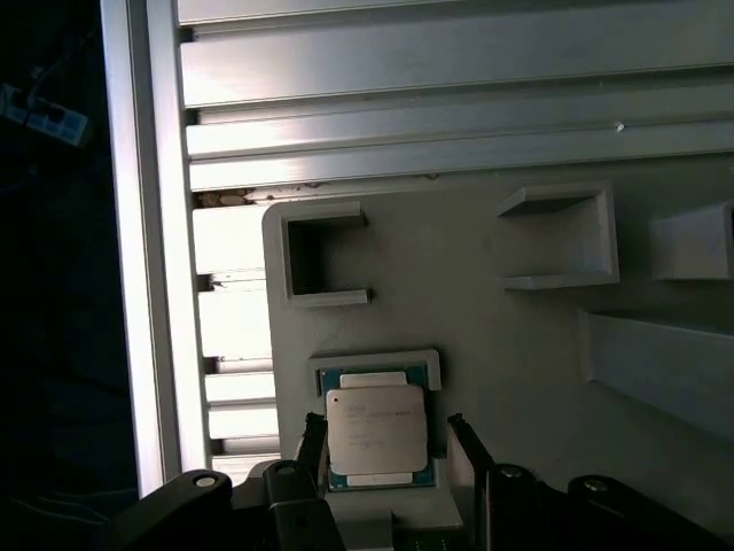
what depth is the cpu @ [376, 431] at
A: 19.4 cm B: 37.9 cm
A
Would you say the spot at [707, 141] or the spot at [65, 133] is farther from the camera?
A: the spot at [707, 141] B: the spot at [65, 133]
B
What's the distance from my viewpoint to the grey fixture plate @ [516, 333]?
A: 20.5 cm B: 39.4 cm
A
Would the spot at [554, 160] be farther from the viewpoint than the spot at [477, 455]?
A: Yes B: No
A
